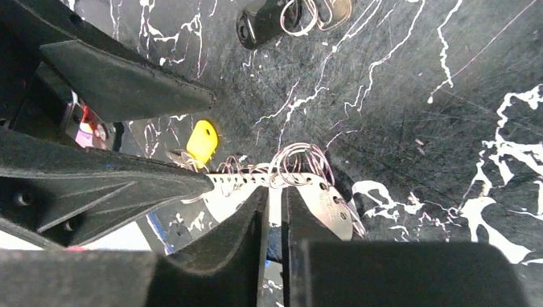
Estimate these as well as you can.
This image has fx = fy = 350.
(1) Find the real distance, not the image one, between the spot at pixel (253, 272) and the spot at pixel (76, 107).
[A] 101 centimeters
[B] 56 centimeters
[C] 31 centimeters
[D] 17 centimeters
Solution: [D] 17 centimeters
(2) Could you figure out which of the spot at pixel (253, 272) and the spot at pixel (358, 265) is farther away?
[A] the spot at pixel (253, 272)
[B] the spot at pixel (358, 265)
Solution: [A] the spot at pixel (253, 272)
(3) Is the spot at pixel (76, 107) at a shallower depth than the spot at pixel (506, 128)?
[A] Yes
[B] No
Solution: [B] No
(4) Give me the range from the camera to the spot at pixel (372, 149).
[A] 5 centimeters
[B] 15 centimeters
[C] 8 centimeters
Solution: [B] 15 centimeters
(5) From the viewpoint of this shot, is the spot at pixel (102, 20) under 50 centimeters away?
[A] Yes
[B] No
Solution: [A] Yes
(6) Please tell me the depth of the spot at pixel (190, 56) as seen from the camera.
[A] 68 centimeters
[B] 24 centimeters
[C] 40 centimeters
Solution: [B] 24 centimeters
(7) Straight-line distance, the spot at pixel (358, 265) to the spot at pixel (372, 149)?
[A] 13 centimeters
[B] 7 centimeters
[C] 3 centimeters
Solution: [A] 13 centimeters
